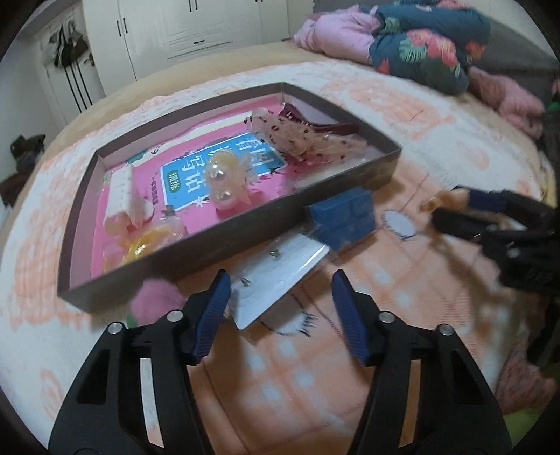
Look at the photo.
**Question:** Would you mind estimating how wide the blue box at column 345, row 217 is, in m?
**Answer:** 0.033 meters.

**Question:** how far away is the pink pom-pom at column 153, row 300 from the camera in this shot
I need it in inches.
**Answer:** 3.5 inches.

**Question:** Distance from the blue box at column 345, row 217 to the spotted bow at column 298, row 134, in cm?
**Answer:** 8.3 centimeters.

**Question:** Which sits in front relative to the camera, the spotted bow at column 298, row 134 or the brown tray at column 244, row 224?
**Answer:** The brown tray.

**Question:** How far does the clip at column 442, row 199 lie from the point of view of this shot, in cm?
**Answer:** 11.8 centimeters.

